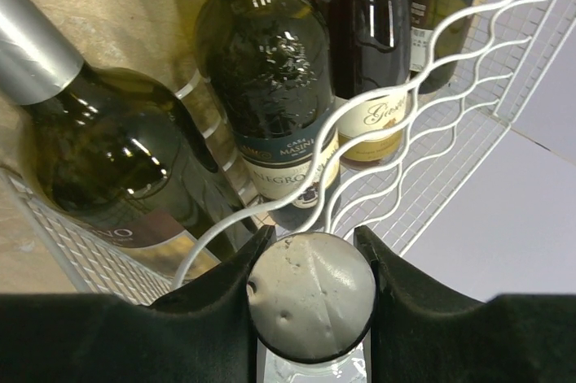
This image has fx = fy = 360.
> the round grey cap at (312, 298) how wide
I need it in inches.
1.3 inches.
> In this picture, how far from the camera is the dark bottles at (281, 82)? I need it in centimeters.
18.2 centimeters.
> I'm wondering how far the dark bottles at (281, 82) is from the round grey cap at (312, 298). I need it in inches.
5.0 inches.
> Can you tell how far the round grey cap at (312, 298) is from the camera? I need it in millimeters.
89 millimeters.
